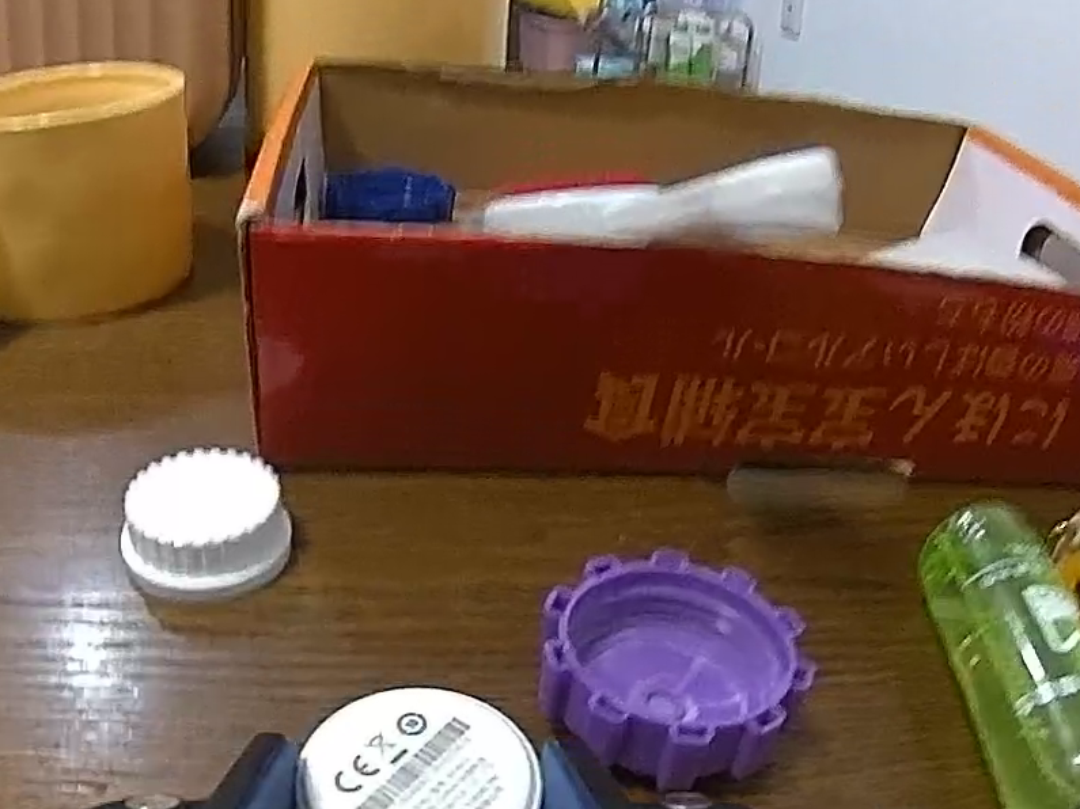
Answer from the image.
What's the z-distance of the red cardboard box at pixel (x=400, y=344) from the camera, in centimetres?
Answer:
24.8
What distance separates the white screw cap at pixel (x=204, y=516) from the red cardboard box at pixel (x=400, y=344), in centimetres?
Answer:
6.4
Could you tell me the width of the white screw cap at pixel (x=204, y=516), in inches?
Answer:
1.5
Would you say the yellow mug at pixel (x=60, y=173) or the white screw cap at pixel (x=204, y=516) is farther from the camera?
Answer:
yellow mug
